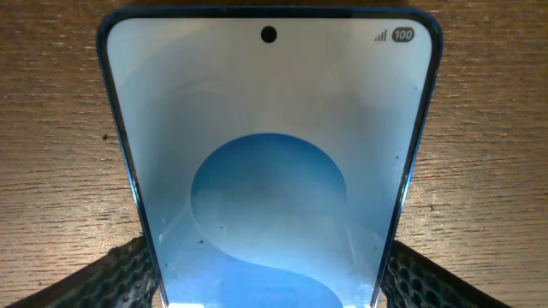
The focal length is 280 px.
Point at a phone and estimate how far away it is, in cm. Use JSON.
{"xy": [269, 97], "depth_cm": 6.3}
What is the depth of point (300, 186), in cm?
7.2
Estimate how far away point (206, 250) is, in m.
0.082
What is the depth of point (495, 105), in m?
0.077
